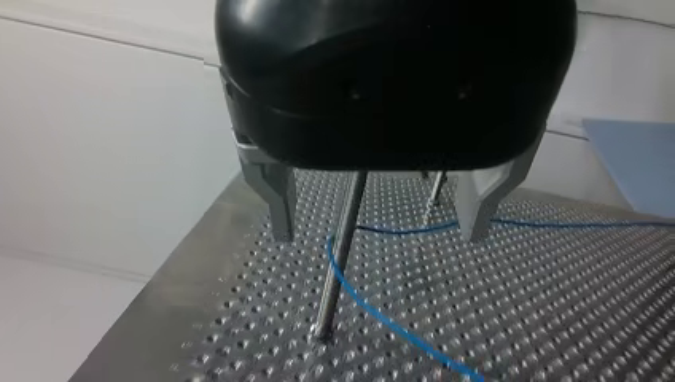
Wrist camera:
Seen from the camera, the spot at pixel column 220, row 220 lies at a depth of 0.469 meters.
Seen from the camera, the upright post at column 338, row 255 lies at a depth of 0.314 meters.
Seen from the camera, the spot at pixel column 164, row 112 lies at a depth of 1.242 meters.
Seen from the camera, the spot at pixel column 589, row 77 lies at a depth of 1.295 meters.
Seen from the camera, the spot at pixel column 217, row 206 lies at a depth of 0.498 meters.
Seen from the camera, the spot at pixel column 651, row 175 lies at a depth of 1.026 meters.
